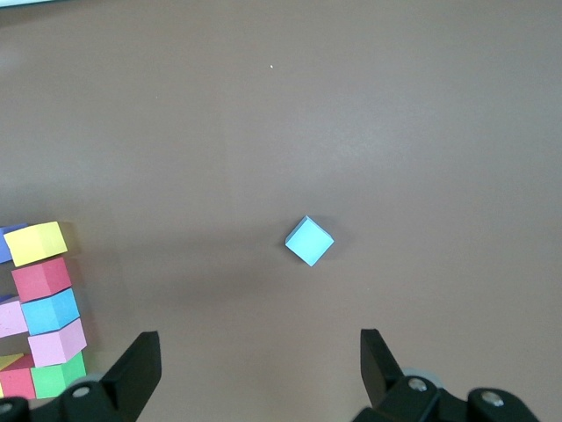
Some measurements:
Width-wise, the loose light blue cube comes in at 0.07 meters.
